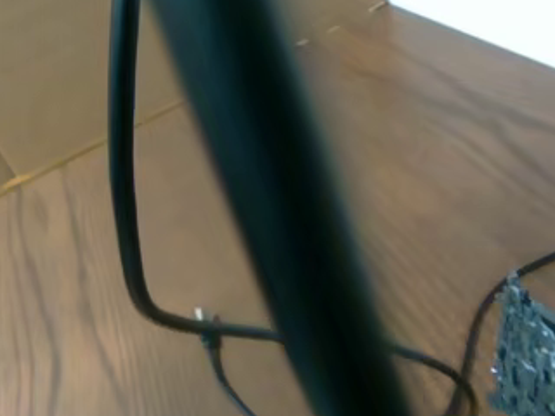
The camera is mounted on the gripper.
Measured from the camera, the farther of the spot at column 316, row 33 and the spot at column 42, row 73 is the spot at column 316, row 33.
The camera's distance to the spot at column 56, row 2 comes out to 25.5 inches.
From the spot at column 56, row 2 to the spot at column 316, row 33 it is 14.6 inches.
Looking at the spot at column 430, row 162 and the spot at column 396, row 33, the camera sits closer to the spot at column 430, row 162.
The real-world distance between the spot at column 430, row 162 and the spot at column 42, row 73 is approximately 19.0 inches.
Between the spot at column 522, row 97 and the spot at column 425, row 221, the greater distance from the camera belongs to the spot at column 522, row 97.
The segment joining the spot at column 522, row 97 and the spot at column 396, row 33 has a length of 8.9 inches.
